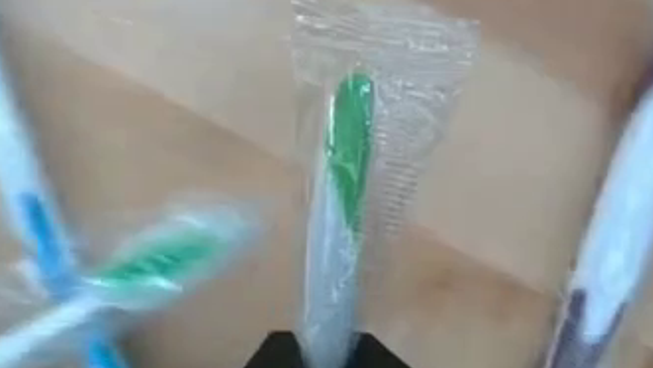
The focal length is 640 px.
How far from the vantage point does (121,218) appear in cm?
14.1

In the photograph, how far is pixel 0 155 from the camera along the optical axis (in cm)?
13.0

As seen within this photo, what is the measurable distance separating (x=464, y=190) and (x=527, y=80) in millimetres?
29

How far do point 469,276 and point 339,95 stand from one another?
5.3 cm

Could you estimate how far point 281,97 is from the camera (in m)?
0.146

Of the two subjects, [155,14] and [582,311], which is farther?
[582,311]

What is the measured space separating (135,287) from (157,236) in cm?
1.3

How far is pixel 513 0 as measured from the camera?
154mm

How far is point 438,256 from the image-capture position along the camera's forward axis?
155 mm

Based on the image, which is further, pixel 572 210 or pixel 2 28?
pixel 572 210

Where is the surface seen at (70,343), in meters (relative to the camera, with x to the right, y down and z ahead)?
(-0.056, 0.035, 0.133)

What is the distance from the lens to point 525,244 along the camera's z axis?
15.8 cm

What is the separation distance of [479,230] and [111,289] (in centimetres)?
8.6

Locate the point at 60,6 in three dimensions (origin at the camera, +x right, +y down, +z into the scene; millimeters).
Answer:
(-57, -38, 137)

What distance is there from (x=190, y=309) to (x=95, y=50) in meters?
0.061

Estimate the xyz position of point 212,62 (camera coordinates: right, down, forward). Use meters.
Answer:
(-0.025, -0.027, 0.143)

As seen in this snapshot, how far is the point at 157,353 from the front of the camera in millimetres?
144

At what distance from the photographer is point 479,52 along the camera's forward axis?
15.3cm

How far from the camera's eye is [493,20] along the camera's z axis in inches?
6.04

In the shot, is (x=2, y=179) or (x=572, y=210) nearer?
(x=2, y=179)
